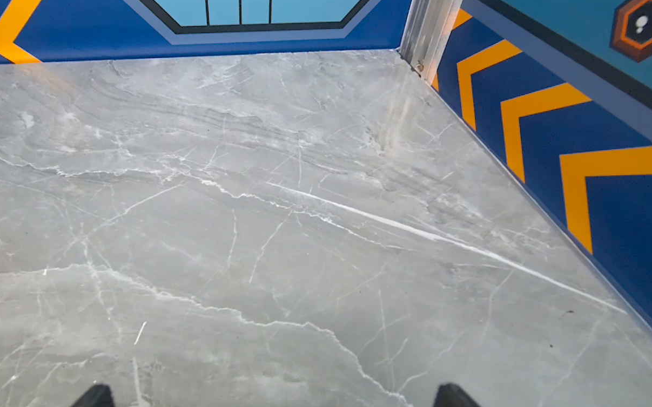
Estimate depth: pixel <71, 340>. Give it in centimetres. 17.1 centimetres.
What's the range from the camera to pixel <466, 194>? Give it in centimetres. 29.2 centimetres.
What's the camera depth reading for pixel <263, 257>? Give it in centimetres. 22.5 centimetres.
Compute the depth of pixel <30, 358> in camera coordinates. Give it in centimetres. 16.2 centimetres.
